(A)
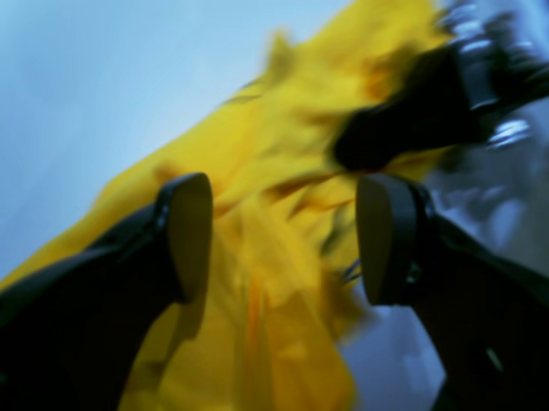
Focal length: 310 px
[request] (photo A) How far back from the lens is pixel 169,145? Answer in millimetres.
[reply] 202 mm
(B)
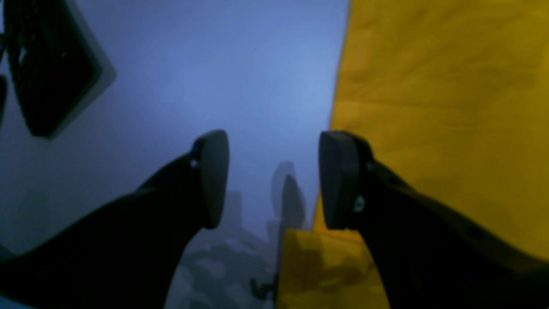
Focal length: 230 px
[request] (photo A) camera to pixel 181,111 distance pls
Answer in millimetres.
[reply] 210 mm
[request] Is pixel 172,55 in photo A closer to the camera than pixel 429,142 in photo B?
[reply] no
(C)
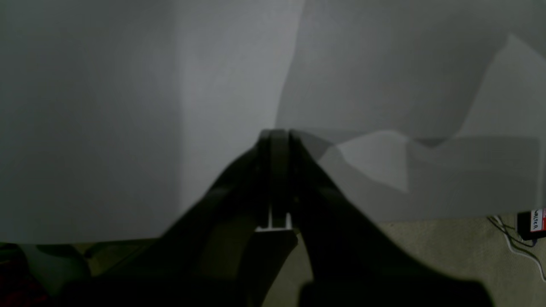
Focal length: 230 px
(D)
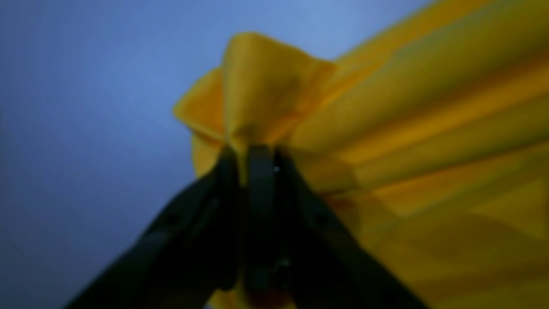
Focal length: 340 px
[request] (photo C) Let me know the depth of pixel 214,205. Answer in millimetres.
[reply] 68 mm
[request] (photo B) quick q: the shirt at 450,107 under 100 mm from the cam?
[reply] no
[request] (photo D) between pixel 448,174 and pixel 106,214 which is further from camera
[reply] pixel 106,214
